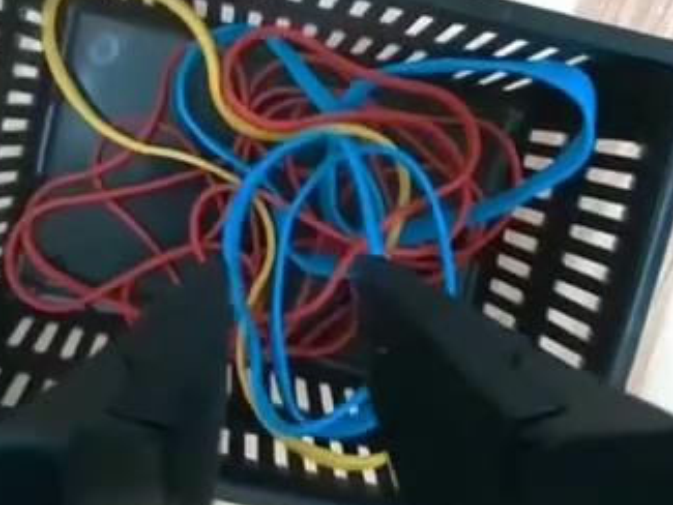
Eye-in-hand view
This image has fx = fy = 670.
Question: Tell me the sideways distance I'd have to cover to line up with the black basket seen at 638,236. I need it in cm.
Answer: 7.3 to the right

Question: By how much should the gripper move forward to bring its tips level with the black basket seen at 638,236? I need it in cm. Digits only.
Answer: 3.0

